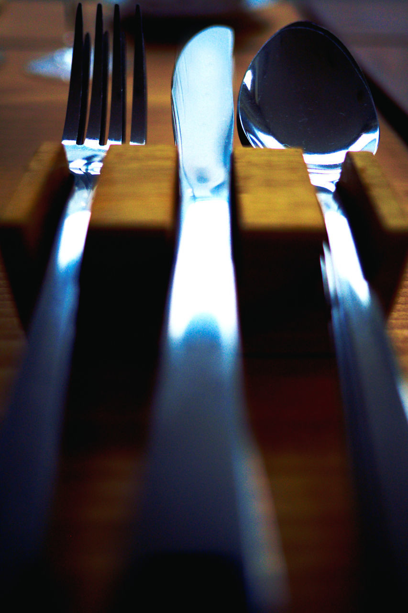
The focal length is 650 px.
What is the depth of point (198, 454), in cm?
10.8
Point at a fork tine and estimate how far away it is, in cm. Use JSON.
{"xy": [139, 86], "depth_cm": 20.9}
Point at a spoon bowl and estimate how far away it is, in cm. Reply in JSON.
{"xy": [307, 101], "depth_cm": 20.5}
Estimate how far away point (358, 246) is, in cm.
13.8
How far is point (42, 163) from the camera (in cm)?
13.9
